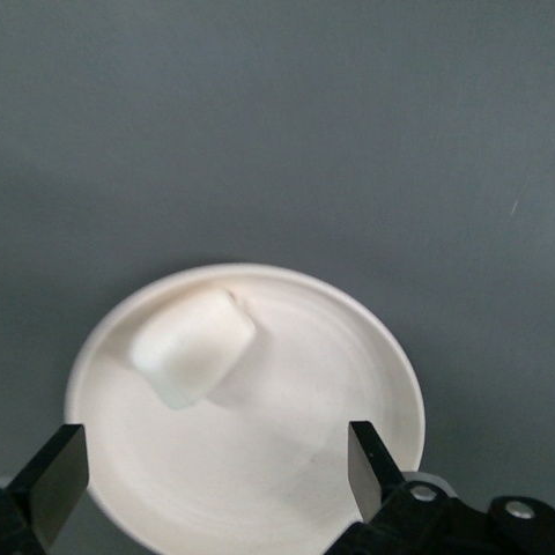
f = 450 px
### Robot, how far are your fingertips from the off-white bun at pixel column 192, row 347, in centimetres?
9.0

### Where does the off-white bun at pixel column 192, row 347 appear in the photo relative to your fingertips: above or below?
above

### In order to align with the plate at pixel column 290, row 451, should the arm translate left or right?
right

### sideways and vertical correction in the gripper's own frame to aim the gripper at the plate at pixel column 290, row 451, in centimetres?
3.6 to the right, then 4.9 down

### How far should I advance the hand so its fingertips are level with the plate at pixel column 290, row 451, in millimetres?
102

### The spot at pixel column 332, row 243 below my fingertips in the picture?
no

